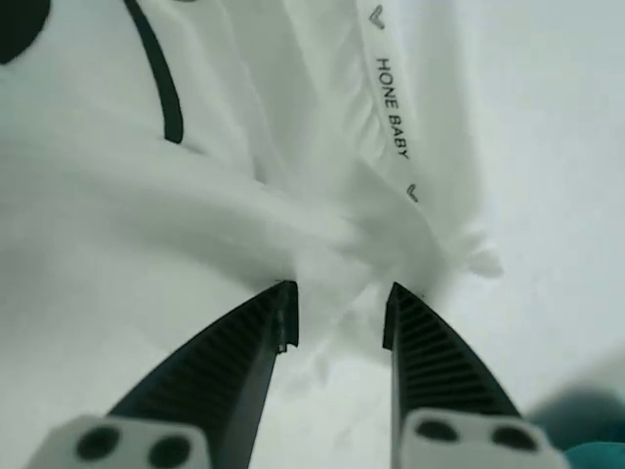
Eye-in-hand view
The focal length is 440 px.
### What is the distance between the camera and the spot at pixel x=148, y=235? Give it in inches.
~5.2 in

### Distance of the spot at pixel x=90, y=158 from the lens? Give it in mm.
~124 mm

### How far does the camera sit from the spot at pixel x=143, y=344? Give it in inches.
~5.6 in

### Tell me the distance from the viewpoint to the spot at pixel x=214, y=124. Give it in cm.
~12.4 cm

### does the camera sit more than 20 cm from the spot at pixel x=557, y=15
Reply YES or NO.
NO

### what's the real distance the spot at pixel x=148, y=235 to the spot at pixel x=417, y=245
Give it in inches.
~3.2 in

